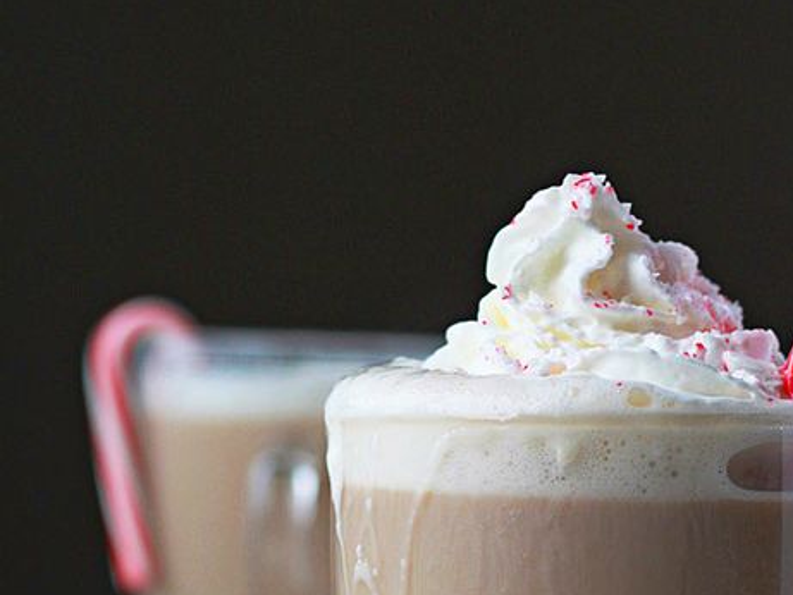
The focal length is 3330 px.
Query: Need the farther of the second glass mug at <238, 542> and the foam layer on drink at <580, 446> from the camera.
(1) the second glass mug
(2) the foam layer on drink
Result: (1)
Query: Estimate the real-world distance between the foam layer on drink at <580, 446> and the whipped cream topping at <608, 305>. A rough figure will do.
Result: 3 cm
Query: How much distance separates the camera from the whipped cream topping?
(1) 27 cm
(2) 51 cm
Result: (2)
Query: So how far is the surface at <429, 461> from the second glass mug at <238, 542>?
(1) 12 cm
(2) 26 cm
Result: (2)
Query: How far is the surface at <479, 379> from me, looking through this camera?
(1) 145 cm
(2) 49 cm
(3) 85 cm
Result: (2)
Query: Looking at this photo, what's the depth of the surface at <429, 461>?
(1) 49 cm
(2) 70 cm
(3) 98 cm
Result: (1)
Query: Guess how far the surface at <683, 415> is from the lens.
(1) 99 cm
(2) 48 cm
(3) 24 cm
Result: (2)
